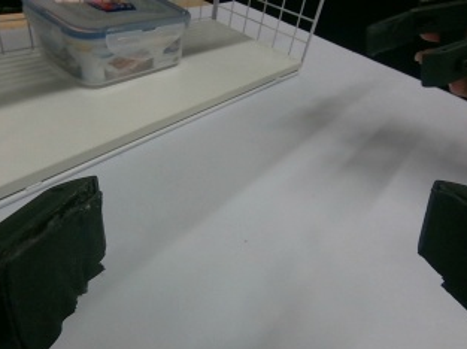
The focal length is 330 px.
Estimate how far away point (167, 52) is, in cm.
31.1
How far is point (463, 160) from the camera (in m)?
0.333
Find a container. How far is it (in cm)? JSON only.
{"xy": [103, 36], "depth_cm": 24.6}
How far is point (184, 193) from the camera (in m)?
0.226
